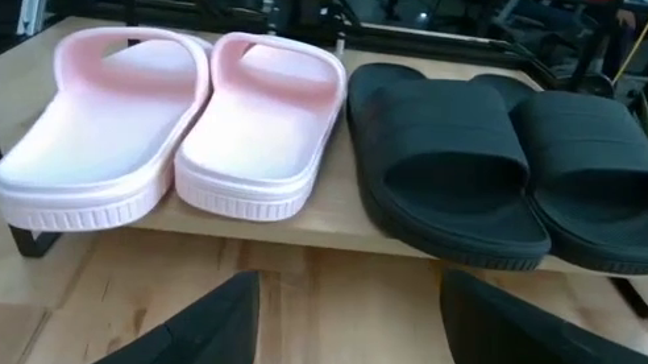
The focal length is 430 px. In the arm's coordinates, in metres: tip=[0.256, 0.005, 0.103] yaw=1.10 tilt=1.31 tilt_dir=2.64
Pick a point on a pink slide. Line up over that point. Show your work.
Pink slide: at (252, 148)
Spot straight below the gripper: below the picture
Gap right in the picture ≈ -0.044 m
Gap up in the picture ≈ 0.152 m
Picture right, in the arm's axes = (cos(yaw), sin(yaw)) = (cos(1.10), sin(1.10)) = (0.454, 0.891)
Picture up, in the arm's axes = (-sin(yaw), cos(yaw)) = (-0.891, 0.454)
Move = gap right · picture right + gap up · picture up = -0.044 · (0.454, 0.891) + 0.152 · (-0.891, 0.454) = (-0.155, 0.030) m
Target = tip + move = (0.256, 0.005) + (-0.155, 0.030) = (0.101, 0.035) m
Length of the move = √((-0.155)² + 0.030²) = 0.158 m
Lined up already (within 0.02 m)? 0.158 ≥ 0.02, so no
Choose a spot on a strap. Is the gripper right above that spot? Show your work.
Strap: at (426, 118)
Spot straight below the gripper: below the picture
Gap right in the picture ≈ 0.057 m
Gap up in the picture ≈ 0.158 m
Picture right, in the arm's axes = (cos(yaw), sin(yaw)) = (cos(1.10), sin(1.10)) = (0.454, 0.891)
Picture up, in the arm's axes = (-sin(yaw), cos(yaw)) = (-0.891, 0.454)
Move = gap right · picture right + gap up · picture up = 0.057 · (0.454, 0.891) + 0.158 · (-0.891, 0.454) = (-0.115, 0.123) m
Target = tip + move = (0.256, 0.005) + (-0.115, 0.123) = (0.141, 0.128) m
Length of the move = √((-0.115)² + 0.123²) = 0.168 m
Lined up (within 0.02 m)? 0.168 ≥ 0.02, so no
